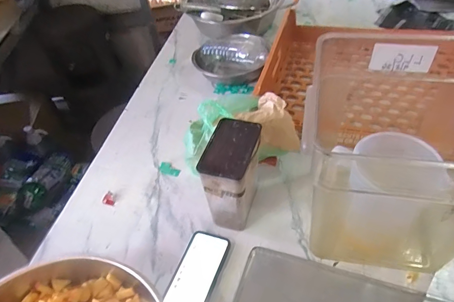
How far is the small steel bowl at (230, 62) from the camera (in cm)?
98.7
